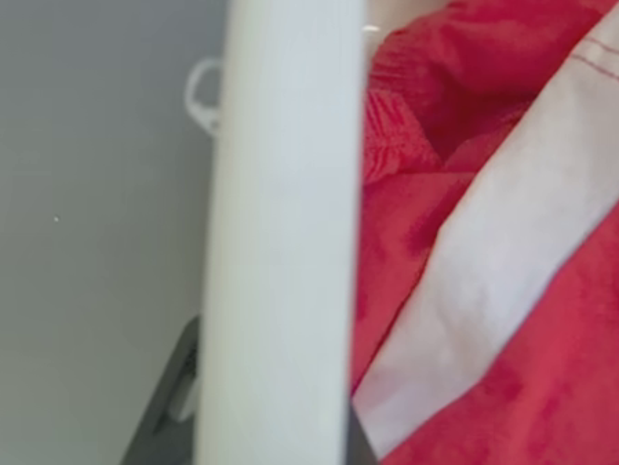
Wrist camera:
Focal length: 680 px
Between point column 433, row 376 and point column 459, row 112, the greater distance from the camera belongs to point column 459, row 112.
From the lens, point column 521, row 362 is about 128 millimeters away.
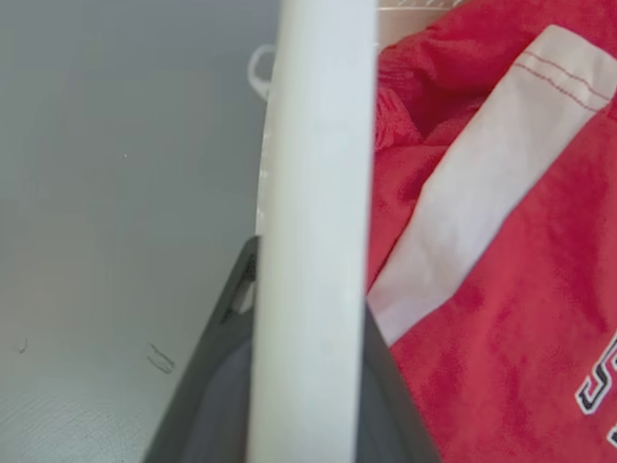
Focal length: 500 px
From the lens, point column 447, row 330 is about 130 millimeters away.
